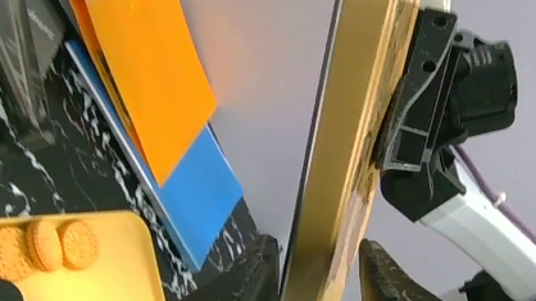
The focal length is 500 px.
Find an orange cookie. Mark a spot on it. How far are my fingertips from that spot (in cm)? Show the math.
Where the fingertips would meet: pixel (321, 241), depth ≈ 14.9 cm
Orange cookie: pixel (78, 238), depth ≈ 48.5 cm
Ahead = object depth - fingertip depth = 48.5 - 14.9 = 33.6 cm
Right of the fingertips ≈ -24.1 cm
Down from the fingertips ≈ 4.2 cm
Straight-line distance = sqrt(ahead^2 + right^2 + down^2) = sqrt(33.6^2 + (-24.1)^2 + 4.2^2) = 41.6 cm
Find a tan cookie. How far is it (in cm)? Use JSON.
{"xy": [5, 260], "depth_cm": 40.6}
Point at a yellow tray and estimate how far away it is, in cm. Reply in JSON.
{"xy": [116, 293], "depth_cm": 52.4}
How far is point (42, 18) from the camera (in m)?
0.52
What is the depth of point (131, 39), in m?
0.62
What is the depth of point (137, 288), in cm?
55.8
